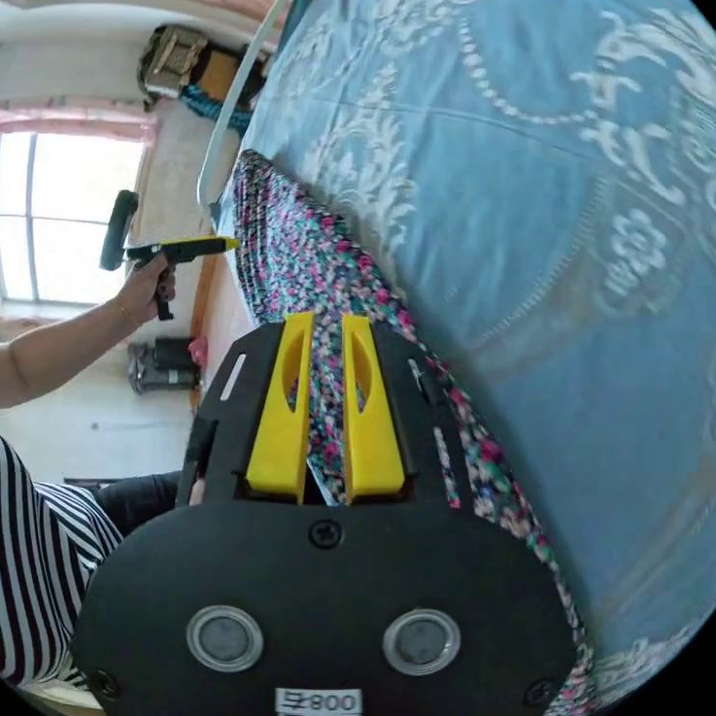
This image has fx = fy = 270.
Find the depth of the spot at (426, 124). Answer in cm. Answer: around 18.8 centimetres
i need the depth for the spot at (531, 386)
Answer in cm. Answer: around 15.7 centimetres
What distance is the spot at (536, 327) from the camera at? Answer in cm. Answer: around 15.3 centimetres
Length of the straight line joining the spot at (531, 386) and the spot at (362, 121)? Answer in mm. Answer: around 319 millimetres
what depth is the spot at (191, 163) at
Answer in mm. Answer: around 1561 millimetres
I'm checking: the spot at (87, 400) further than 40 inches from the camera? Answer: yes
